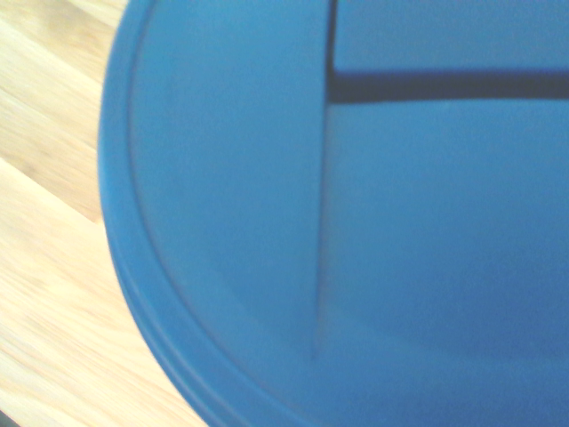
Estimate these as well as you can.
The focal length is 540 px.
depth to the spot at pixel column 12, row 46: 49.2 cm.
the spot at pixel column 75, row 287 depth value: 43.2 cm.
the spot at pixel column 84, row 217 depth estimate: 44.7 cm.
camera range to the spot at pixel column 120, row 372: 41.3 cm.
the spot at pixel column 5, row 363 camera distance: 41.7 cm.
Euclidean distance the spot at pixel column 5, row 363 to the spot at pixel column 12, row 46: 27.8 cm.
